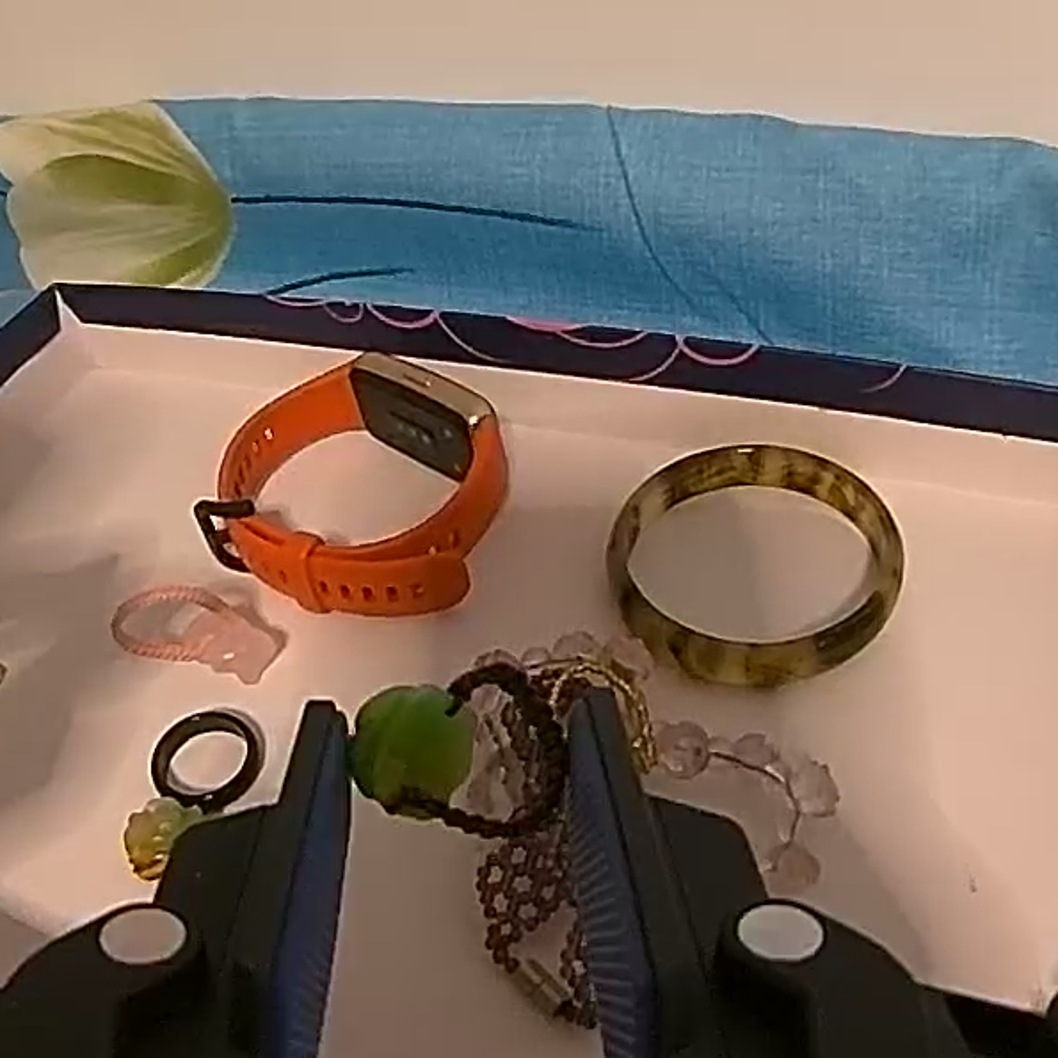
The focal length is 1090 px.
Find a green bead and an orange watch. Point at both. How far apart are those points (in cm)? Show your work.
Green bead: at (409, 761), depth ≈ 12.1 cm
Orange watch: at (429, 416), depth ≈ 25.0 cm
Difference in the image plane ≈ 4.5 cm
Depth difference = 25.0 - 12.1 = 12.9 cm
Total distance = sqrt(difference in the image plane^2 + depth difference^2) = sqrt(4.5^2 + 12.9^2) = 13.7 cm
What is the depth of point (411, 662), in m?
0.220
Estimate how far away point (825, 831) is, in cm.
17.5
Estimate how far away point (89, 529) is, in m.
0.267
